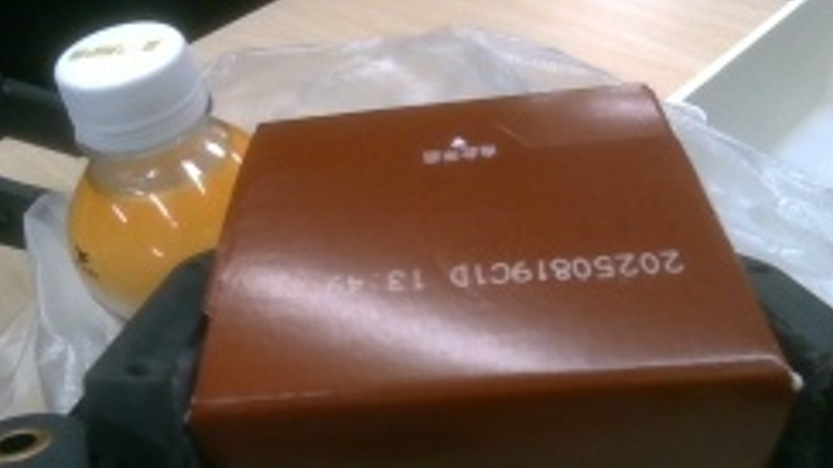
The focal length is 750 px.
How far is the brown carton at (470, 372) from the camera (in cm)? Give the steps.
Actual size: about 5.4 cm
Opposite edges: (203, 372), (786, 372)
Size in pixels = 786 - 203 = 583 px
Distance from the camera = focal length * actual size / size in pixels = 750 * 5.4 / 583 = 6.9 cm
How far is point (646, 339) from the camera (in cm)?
6.9
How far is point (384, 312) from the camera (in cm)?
7.4
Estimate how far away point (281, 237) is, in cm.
8.3
